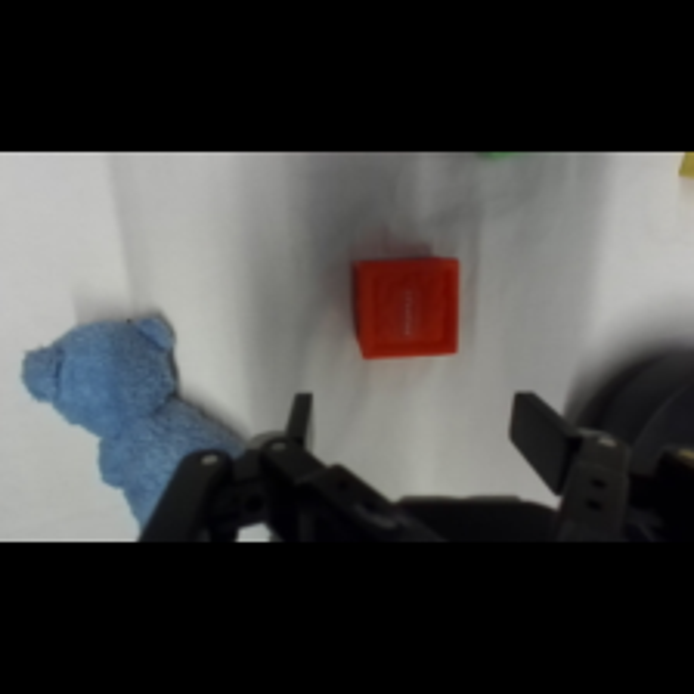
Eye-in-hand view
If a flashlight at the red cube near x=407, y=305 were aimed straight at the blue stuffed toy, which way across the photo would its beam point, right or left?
left
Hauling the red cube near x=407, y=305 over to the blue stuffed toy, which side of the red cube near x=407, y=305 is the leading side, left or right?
left
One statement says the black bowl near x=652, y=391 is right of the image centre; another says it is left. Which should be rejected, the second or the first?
the second
